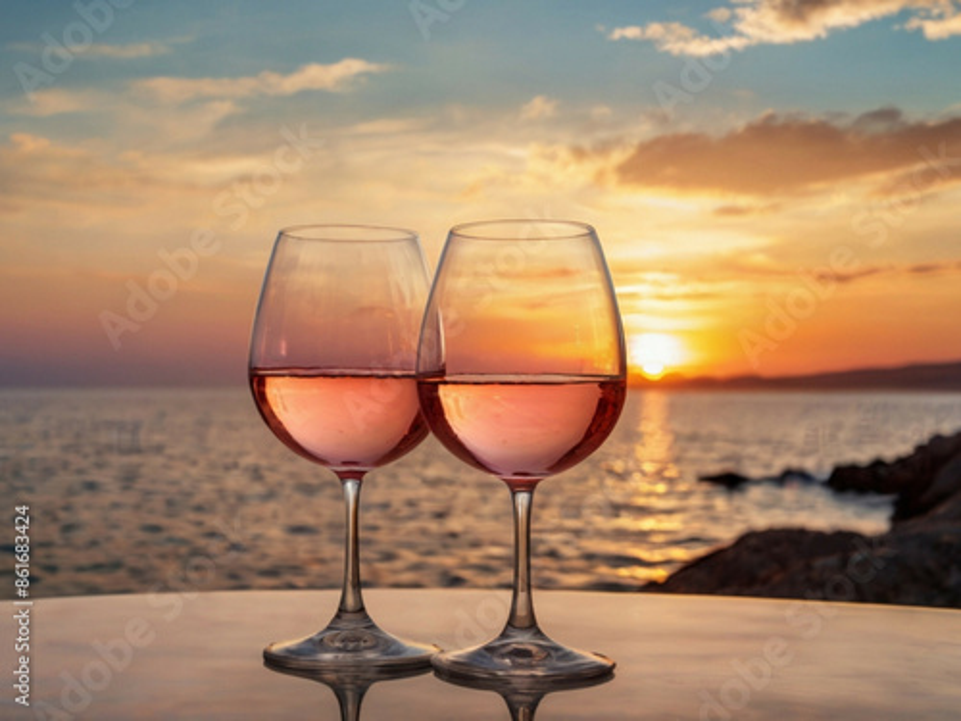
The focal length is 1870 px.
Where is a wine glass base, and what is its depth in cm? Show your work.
Pixel: (521, 660)
Edge pixels: (431, 660), (614, 662)
Size in pixels = sqrt((614 - 431)^2 + (662 - 660)^2) = 183 px
Real size ≈ 8.2 cm
Distance from the camera = focal length * real size / size in pixels = 1870 * 8.2 / 183 = 83.8 cm
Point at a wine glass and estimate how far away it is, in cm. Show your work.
Pixel: (521, 395)
Edge pixels: (521, 222), (521, 675)
Size in pixels = 675 - 222 = 453 px
Real size ≈ 21.8 cm
Distance from the camera = focal length * real size / size in pixels = 1870 * 21.8 / 453 = 90.0 cm
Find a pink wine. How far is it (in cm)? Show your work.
Pixel: (521, 420)
Edge pixels: (427, 422), (616, 420)
Size in pixels = sqrt((616 - 427)^2 + (422 - 420)^2) = 189 px
Real size ≈ 9.0 cm
Distance from the camera = focal length * real size / size in pixels = 1870 * 9.0 / 189 = 89.0 cm
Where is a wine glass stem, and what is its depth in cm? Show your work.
Pixel: (521, 562)
Edge pixels: (521, 491), (521, 627)
Size in pixels = 627 - 491 = 136 px
Real size ≈ 6.4 cm
Distance from the camera = focal length * real size / size in pixels = 1870 * 6.4 / 136 = 88.0 cm
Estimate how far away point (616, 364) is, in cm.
90.4
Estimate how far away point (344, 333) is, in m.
0.945
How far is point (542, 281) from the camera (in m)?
0.901
